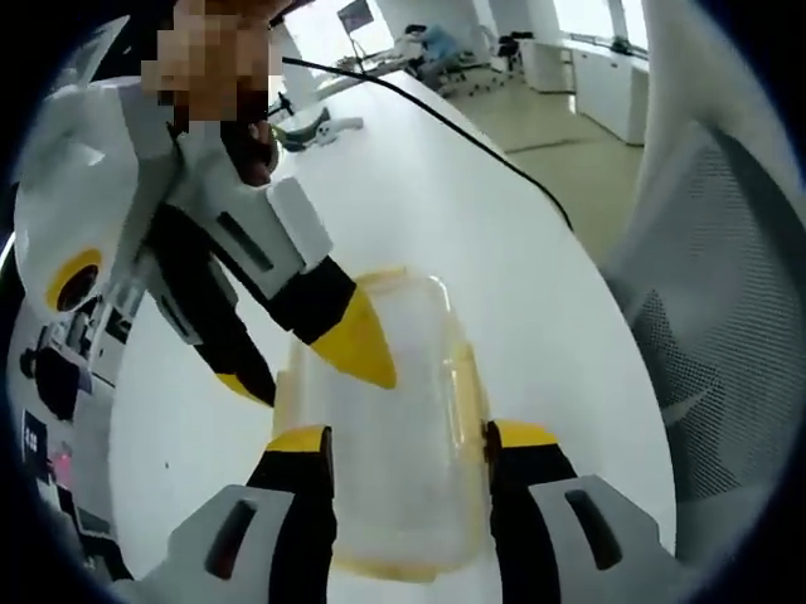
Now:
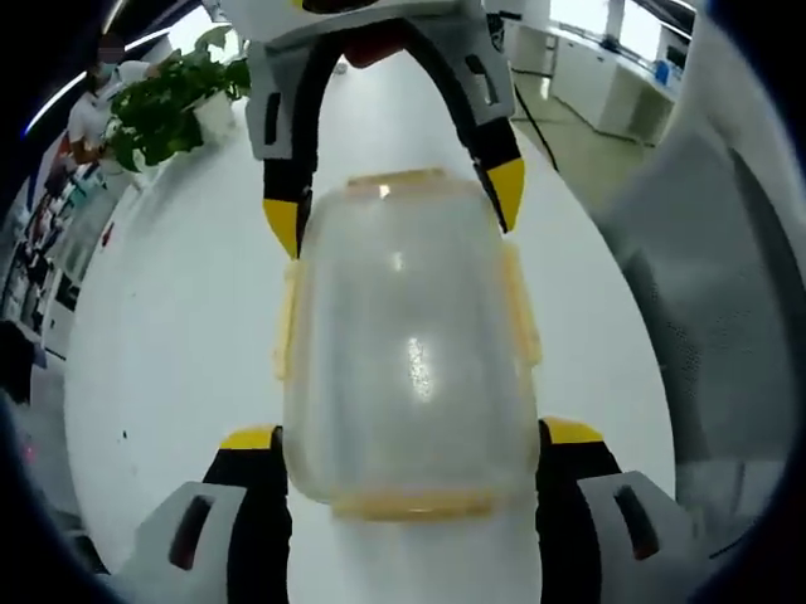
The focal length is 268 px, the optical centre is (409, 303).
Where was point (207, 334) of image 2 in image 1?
[236, 394]
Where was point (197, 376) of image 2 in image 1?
[227, 428]
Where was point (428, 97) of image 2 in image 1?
[435, 149]
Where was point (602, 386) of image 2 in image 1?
[588, 467]
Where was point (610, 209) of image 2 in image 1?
[618, 258]
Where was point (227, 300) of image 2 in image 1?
hidden
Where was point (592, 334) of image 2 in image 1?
[583, 411]
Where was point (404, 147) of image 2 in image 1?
[406, 214]
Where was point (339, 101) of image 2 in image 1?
[353, 161]
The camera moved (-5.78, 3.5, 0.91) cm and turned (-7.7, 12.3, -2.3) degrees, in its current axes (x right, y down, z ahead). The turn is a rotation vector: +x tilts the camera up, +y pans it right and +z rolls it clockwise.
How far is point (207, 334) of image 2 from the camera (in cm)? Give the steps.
Match in image 1: (236, 394)
Lens distortion: too large to triangulate
Depth ≈ 20.2 cm
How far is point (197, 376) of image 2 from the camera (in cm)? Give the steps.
Match in image 1: (227, 428)
Lens distortion: too large to triangulate
Depth ≈ 18.5 cm
